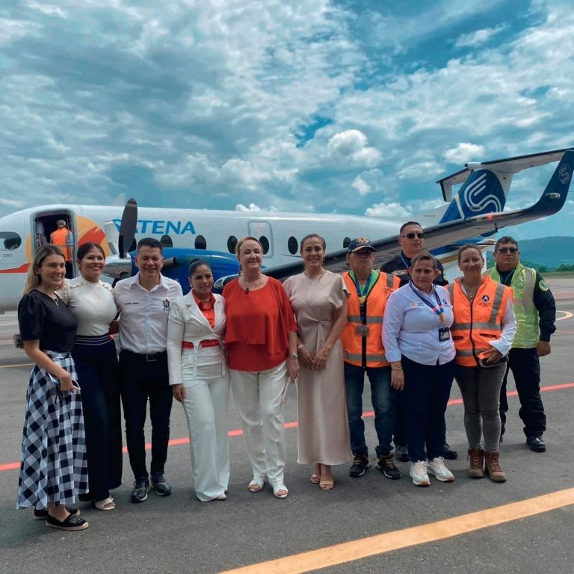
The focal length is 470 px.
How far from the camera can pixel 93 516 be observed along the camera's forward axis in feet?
10.0

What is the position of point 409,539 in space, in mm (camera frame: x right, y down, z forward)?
(692, 1420, 2645)

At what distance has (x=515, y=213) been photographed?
8.41 m

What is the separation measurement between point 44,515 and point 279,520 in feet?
4.95

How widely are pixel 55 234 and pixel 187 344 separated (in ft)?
22.6

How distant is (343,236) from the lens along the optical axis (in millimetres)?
13586

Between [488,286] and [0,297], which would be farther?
[0,297]

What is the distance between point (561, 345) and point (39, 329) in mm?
9728

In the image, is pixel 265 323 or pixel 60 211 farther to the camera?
pixel 60 211

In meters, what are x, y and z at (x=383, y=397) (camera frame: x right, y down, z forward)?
(0.74, 0.85, 3.60)

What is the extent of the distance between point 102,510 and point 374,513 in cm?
180

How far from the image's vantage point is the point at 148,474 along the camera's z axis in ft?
11.5

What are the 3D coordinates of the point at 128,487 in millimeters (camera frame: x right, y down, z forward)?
(-1186, 1499, 3508)

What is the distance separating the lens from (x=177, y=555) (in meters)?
2.54

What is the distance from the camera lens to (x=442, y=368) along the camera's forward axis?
3500 millimetres

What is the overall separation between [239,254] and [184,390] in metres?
1.06

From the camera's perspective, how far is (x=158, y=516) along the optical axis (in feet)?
9.91

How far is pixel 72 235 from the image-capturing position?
30.9 ft

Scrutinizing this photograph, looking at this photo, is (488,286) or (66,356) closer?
(66,356)

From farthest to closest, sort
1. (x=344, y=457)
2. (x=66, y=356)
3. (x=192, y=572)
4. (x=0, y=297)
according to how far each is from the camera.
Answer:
(x=0, y=297)
(x=344, y=457)
(x=66, y=356)
(x=192, y=572)

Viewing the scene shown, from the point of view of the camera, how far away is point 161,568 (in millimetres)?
2408

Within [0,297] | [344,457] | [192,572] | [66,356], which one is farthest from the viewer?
[0,297]

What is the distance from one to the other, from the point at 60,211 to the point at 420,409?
8680 mm
